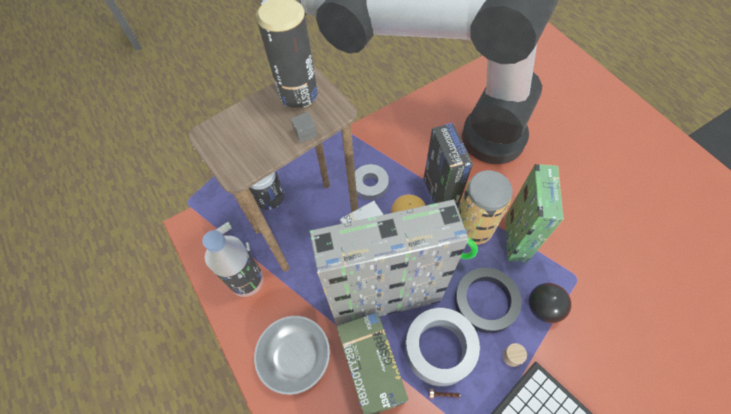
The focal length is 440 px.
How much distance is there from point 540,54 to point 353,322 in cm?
77.6

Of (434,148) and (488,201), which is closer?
(488,201)

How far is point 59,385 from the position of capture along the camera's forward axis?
59.94 inches

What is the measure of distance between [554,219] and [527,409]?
0.970ft

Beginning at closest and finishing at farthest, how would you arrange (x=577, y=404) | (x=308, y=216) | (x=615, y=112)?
(x=577, y=404) < (x=308, y=216) < (x=615, y=112)

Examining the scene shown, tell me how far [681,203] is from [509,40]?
0.50m

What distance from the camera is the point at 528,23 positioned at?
2.046 feet

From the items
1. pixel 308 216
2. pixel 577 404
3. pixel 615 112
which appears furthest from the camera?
pixel 615 112

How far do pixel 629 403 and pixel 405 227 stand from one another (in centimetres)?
48.9

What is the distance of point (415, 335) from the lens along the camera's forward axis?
27.81 inches

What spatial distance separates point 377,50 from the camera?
222.2 cm

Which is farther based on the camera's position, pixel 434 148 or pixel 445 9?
pixel 434 148

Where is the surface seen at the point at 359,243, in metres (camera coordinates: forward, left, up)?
(0.534, 0.008, -0.044)

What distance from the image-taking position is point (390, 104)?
3.246ft

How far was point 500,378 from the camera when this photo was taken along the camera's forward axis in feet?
2.36

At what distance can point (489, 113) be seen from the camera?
804 mm

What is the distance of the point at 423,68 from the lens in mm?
2157

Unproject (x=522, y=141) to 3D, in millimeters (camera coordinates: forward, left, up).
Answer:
(892, -317, 133)

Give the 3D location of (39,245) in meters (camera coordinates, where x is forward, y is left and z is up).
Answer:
(1.771, 1.305, -0.153)

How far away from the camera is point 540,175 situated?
2.246 feet

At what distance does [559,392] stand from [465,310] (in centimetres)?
18.6

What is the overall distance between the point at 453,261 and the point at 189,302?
133.4cm
